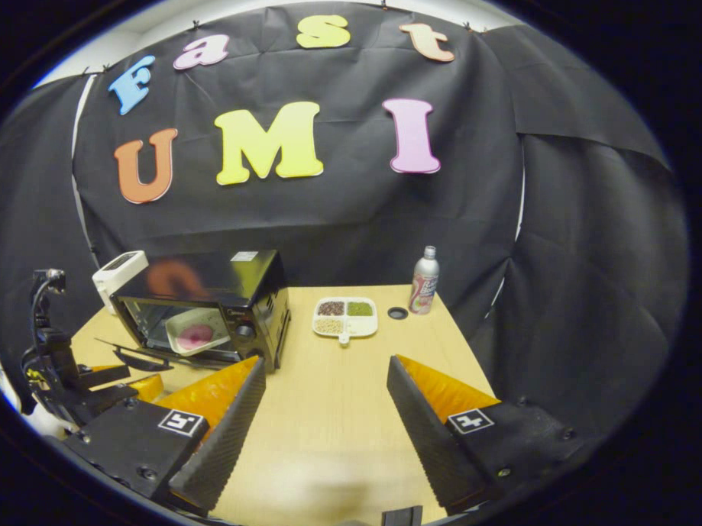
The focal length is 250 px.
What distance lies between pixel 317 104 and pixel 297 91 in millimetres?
86

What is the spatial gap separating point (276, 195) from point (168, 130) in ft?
1.662

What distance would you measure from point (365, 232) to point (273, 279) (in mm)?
380

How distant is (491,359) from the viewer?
853 millimetres

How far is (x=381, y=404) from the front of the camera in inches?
14.08

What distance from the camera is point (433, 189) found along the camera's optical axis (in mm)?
710

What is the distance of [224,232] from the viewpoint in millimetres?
714

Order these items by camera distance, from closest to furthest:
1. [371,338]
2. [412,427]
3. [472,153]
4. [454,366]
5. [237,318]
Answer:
1. [412,427]
2. [237,318]
3. [454,366]
4. [371,338]
5. [472,153]

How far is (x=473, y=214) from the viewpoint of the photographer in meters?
0.746

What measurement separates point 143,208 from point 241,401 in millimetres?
948

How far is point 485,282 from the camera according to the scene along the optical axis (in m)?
0.863

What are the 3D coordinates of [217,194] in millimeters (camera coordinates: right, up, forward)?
(-417, 253, 659)

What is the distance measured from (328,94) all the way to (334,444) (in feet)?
3.146

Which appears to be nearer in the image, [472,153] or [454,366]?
[454,366]

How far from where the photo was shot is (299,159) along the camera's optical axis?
2.141 feet

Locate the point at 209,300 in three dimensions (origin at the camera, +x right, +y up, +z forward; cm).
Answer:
(-22.6, -6.9, 34.0)

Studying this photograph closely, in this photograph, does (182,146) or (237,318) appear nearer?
(237,318)

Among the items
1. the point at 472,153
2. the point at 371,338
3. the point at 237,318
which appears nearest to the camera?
the point at 237,318

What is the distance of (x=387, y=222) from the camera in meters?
0.746

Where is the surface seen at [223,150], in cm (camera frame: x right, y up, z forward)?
(-38.2, 40.4, 59.9)

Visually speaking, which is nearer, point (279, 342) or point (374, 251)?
point (279, 342)

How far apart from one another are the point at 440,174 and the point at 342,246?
16.42 inches

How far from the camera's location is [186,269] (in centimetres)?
44.4
